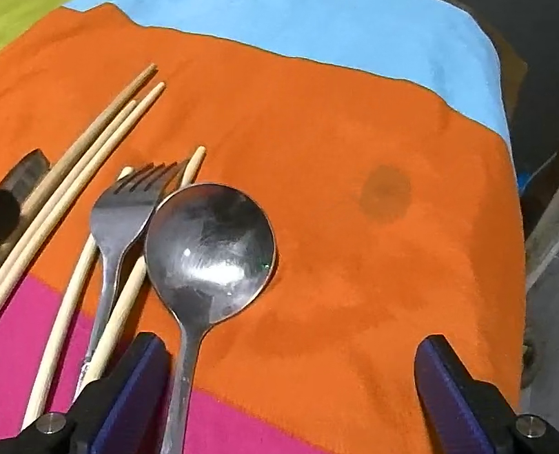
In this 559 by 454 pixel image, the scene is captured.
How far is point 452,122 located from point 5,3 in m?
0.42

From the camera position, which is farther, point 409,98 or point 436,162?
point 409,98

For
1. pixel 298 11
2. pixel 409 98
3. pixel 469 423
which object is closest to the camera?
pixel 469 423

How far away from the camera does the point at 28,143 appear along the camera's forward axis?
0.18 m

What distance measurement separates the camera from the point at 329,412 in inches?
4.16

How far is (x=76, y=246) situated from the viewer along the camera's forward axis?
0.14 m

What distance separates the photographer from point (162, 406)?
0.11 metres

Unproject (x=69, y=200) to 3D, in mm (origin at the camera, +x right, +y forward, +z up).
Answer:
(-84, 155, 11)

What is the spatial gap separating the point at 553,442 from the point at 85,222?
0.528 ft

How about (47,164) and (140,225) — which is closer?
(140,225)

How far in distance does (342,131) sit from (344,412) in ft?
0.43

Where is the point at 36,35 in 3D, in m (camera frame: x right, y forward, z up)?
(-0.186, 0.260, 0.145)

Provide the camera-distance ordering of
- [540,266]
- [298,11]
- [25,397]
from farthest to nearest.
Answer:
[540,266], [298,11], [25,397]

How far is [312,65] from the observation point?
23.6 centimetres

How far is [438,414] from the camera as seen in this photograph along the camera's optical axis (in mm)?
94

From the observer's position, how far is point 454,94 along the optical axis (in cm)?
22.7

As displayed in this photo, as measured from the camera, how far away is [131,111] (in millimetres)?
199

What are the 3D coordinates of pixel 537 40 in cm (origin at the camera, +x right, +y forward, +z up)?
(63.7, 83.6, 46.5)

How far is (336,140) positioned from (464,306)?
0.10 meters

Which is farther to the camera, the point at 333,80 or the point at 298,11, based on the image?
the point at 298,11

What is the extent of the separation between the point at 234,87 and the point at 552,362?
3.092 ft

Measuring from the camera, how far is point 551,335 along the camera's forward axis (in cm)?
83.1

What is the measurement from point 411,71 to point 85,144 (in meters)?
0.19
